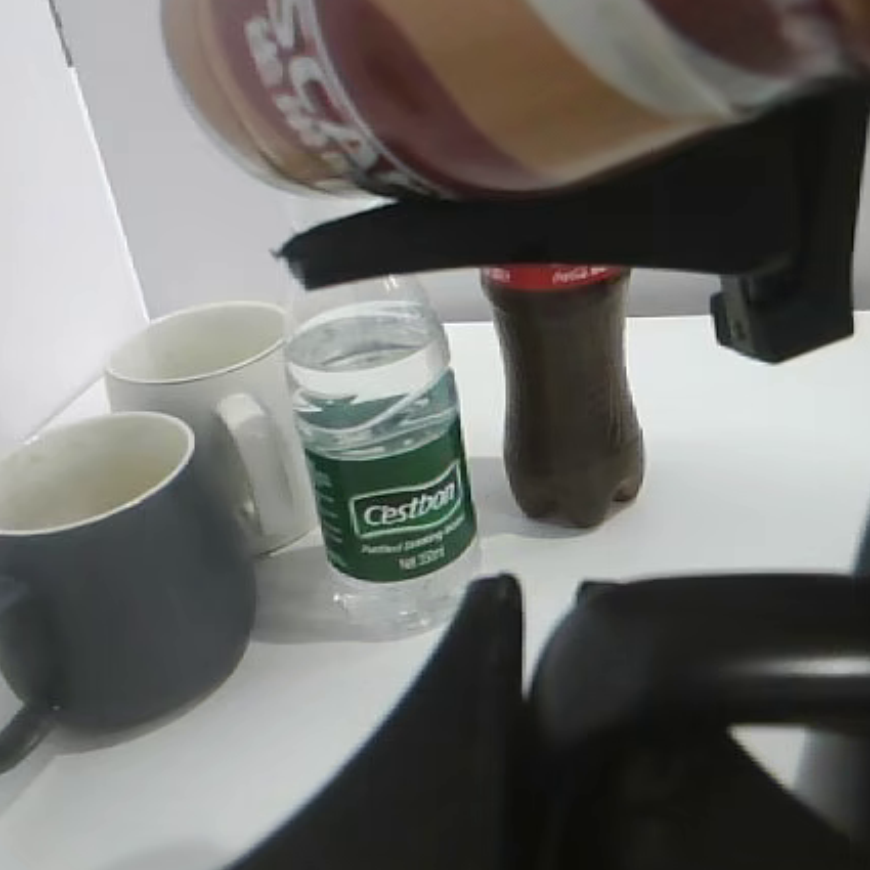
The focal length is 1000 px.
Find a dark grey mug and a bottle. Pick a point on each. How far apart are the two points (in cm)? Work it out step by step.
Dark grey mug: pixel (109, 604), depth ≈ 33.2 cm
Bottle: pixel (373, 394), depth ≈ 34.2 cm
Difference across the image ≈ 10.9 cm
Depth difference = 34.2 - 33.2 = 1.0 cm
Straight-line distance = √(difference across the image² + depth difference²) = √(10.9² + 1.0²) = 10.9 cm
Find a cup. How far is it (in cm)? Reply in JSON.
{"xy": [179, 355], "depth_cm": 46.0}
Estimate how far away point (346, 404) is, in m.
0.343
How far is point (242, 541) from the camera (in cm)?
38.2
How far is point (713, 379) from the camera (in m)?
0.547
